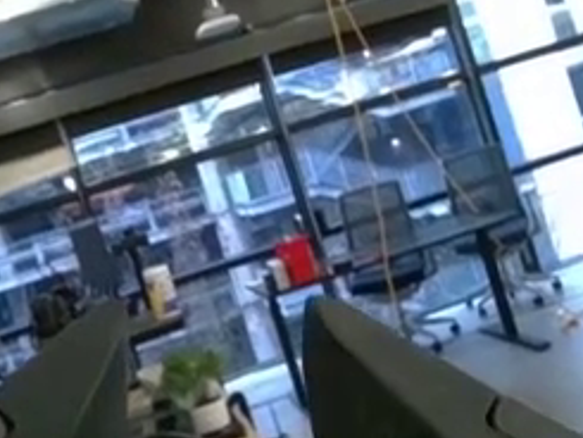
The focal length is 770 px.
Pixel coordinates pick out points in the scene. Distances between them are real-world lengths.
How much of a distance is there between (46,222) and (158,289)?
6.594 ft

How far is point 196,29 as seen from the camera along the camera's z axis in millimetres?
5289

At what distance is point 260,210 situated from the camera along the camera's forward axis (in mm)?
5260

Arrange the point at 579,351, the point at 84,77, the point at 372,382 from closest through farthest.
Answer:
the point at 372,382
the point at 579,351
the point at 84,77

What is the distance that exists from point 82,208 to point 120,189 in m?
0.289

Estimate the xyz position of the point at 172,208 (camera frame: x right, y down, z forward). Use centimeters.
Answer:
(-81.5, -7.4, 519.3)

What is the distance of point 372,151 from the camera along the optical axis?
17.655 feet

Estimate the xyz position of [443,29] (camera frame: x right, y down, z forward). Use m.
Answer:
(1.001, -1.287, 5.491)

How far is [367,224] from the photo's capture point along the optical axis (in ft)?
17.496

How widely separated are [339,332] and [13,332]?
17.109 feet

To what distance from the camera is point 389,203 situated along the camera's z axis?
5367mm

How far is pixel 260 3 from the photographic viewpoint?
5.358 meters

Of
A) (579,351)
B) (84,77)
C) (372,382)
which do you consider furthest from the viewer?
(84,77)

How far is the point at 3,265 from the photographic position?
5012 mm

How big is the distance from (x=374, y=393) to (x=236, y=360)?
511.0cm

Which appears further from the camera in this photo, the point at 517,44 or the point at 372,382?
the point at 517,44

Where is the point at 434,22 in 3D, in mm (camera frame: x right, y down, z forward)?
(939, -1337, 5489)

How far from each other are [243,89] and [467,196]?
5.419 feet

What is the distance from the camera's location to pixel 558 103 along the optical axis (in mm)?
5508

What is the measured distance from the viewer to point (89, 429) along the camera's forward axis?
7.1 centimetres

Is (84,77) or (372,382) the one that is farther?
(84,77)

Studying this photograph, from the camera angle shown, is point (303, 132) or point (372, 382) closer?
point (372, 382)

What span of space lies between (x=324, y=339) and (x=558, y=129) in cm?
569.6
